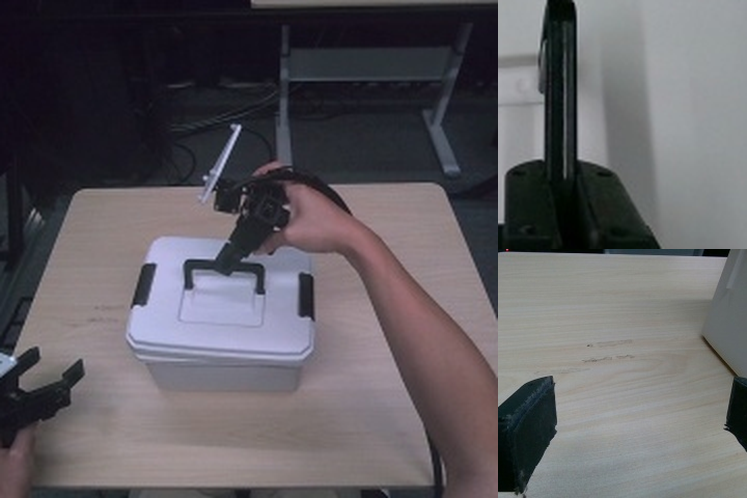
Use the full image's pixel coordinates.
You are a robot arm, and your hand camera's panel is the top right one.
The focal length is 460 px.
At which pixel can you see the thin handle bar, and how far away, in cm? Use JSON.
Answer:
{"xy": [560, 77], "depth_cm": 9.5}

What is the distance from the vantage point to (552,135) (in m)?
0.094

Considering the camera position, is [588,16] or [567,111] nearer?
[567,111]

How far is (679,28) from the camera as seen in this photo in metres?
0.138

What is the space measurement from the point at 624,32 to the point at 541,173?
59 mm

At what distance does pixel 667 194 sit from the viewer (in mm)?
126

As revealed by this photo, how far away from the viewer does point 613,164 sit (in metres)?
0.130

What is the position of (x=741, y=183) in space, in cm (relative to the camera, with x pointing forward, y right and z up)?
(12.4, 2.9, -1.5)

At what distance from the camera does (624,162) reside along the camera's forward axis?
13.0cm

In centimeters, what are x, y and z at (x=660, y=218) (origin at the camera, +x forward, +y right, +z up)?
(12.4, 0.9, -2.4)

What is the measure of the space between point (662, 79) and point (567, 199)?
55 mm

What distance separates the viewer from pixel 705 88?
13.3 centimetres

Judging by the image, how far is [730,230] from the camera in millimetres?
121

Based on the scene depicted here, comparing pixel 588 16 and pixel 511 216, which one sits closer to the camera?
pixel 511 216

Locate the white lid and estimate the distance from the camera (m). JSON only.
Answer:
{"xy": [720, 122], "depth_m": 0.130}

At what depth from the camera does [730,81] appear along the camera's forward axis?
5.22 inches

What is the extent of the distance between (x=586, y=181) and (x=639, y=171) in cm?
3.9

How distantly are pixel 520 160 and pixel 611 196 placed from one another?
0.052 metres

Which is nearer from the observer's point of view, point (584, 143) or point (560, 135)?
point (560, 135)
